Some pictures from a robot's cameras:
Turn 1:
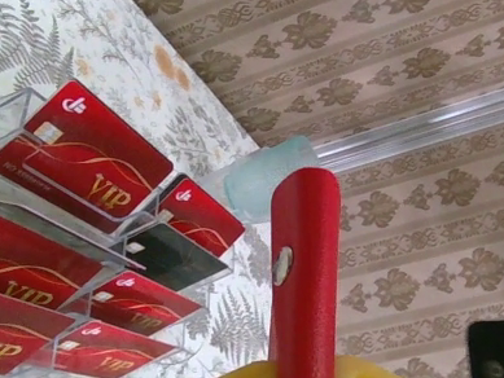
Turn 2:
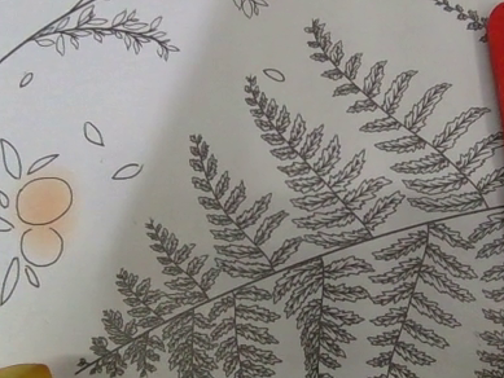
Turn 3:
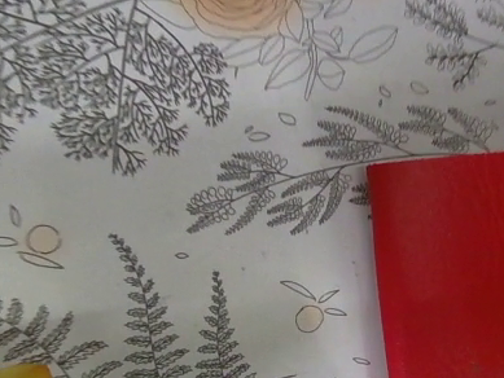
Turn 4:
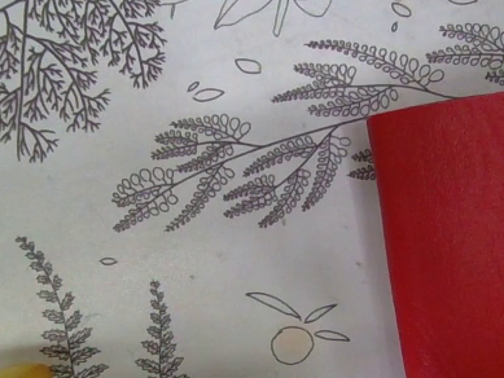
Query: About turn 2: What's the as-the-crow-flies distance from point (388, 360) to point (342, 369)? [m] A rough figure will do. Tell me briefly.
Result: ~0.01 m
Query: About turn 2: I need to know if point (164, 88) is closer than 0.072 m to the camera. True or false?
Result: false
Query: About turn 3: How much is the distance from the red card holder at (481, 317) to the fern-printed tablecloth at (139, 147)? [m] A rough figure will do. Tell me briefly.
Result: Approximately 0.11 m.
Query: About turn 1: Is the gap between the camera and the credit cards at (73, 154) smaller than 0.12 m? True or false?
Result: false
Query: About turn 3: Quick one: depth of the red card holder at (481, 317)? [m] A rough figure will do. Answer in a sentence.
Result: The depth is 0.14 m.
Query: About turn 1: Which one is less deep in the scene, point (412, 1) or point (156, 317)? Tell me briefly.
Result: point (156, 317)
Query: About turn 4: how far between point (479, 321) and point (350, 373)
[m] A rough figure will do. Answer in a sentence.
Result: They're about 0.03 m apart.
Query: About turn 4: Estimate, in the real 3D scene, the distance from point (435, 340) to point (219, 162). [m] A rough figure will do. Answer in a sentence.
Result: They're about 0.05 m apart.
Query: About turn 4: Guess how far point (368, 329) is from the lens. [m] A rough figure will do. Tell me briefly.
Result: 0.10 m from the camera.
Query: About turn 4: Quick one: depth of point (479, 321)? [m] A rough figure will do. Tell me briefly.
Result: Depth: 0.09 m.
